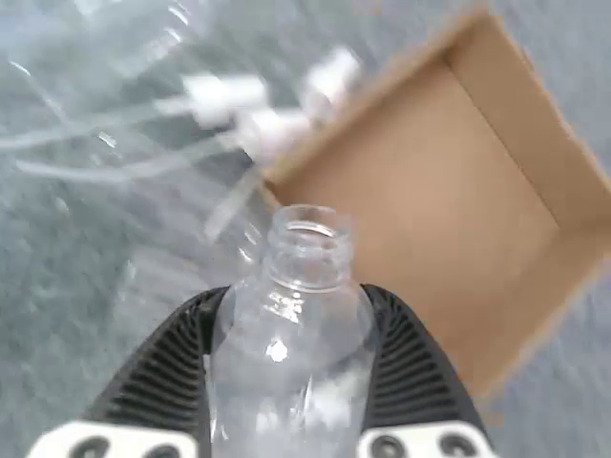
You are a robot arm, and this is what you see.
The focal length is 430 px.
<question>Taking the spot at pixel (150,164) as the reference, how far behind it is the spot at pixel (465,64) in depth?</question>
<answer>4.5 centimetres</answer>
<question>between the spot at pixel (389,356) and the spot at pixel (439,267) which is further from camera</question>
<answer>the spot at pixel (439,267)</answer>
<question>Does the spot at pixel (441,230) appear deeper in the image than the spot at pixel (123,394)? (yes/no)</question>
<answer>yes</answer>
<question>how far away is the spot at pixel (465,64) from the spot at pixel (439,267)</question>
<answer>13.4 centimetres</answer>
